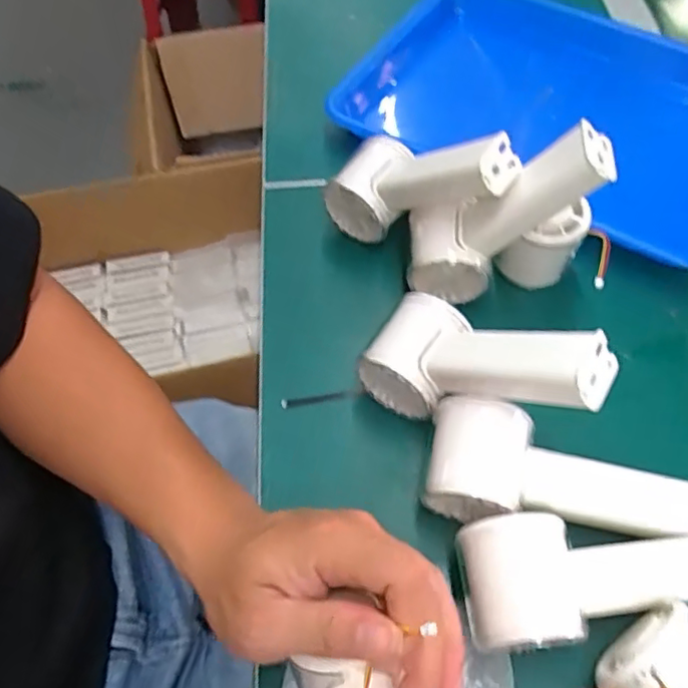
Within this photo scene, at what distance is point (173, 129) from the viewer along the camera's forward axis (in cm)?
117.6

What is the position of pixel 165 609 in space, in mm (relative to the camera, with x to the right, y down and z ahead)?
(-132, 198, 469)

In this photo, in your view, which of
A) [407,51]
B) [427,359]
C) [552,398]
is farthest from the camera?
[407,51]

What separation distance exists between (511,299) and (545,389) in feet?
0.510

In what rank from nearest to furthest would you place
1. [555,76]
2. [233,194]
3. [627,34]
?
[627,34] < [555,76] < [233,194]

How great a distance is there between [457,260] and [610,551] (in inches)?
7.55

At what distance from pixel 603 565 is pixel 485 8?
1.752 ft

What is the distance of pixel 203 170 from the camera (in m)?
0.944

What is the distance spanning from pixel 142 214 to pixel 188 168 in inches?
5.97

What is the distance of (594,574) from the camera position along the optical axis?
0.311 meters

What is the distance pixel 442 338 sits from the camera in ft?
1.179

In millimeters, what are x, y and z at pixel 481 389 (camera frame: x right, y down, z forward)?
(75, 25, 332)

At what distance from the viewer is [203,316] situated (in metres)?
1.019

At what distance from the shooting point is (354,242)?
477 mm

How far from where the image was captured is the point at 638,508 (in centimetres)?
32.9

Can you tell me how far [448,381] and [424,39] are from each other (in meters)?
0.514

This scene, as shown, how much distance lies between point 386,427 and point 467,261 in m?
0.120

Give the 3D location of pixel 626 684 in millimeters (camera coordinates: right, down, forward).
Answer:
(129, 156, 276)

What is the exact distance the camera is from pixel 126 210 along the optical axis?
1036 millimetres

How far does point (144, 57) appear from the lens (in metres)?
1.146

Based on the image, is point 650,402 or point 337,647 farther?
point 650,402

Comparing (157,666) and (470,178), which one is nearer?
(470,178)

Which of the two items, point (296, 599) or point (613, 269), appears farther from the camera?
point (613, 269)
